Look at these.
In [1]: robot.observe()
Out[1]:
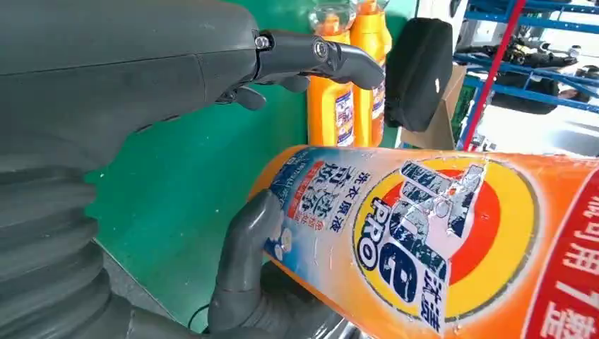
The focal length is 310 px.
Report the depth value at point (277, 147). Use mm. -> 478mm
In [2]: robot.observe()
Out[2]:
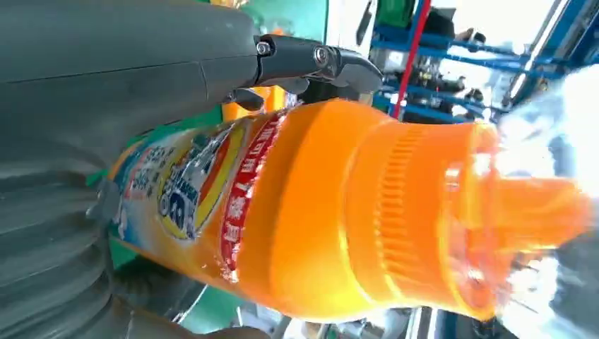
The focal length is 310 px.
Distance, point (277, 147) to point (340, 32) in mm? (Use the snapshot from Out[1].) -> 187mm
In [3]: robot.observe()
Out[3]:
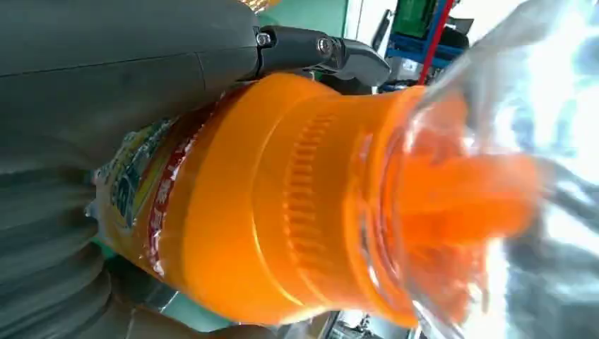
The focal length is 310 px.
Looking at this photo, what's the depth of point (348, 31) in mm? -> 839mm
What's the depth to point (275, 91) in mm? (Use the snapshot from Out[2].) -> 551mm
